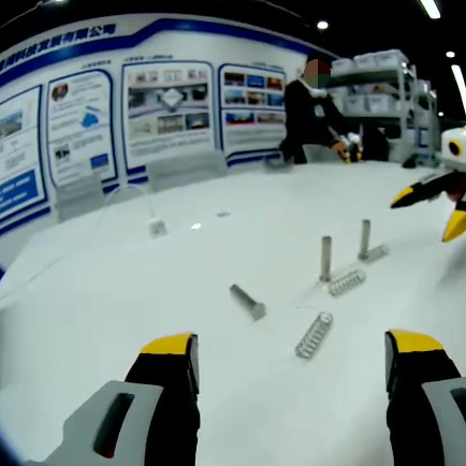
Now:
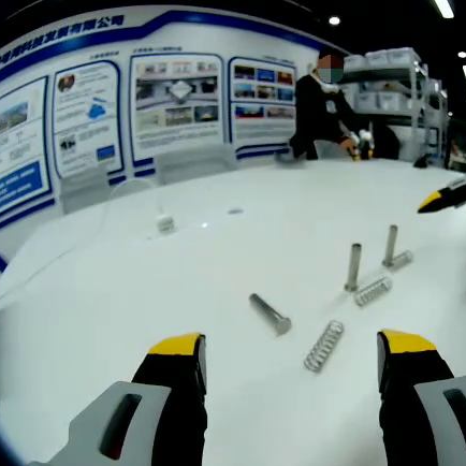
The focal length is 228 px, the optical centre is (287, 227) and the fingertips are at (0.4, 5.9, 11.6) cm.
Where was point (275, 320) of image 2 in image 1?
[252, 307]
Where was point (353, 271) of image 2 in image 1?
[326, 263]
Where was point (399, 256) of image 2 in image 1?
[375, 249]
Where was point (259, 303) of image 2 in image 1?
[239, 293]
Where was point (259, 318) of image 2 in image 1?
[239, 307]
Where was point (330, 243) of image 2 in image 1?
[310, 239]
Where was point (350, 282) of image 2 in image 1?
[324, 274]
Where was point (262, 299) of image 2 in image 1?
[242, 290]
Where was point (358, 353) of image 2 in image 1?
[340, 342]
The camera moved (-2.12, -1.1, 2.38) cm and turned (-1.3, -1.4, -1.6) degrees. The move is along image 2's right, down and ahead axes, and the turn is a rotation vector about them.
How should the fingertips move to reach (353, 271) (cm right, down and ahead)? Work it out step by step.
Match in image 1: (326, 263)
Lens distortion: too large to triangulate
Depth ~ 24.2 cm
Right of the camera ~ 7.4 cm
Down from the camera ~ 4.8 cm
From the fingertips = (right, down, depth) - fingertips = (7.4, 4.8, 24.2) - (0.4, 5.9, 11.6) = (7.0, -1.1, 12.6) cm
Would closing now pinch that exact spot? no
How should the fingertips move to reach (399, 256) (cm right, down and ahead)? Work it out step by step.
Match in image 1: (375, 249)
Lens distortion: too large to triangulate
Depth ~ 29.9 cm
Right of the camera ~ 16.3 cm
Down from the camera ~ 4.1 cm
From the fingertips = (right, down, depth) - fingertips = (16.3, 4.1, 29.9) - (0.4, 5.9, 11.6) = (15.9, -1.8, 18.3) cm
Would closing now pinch that exact spot? no
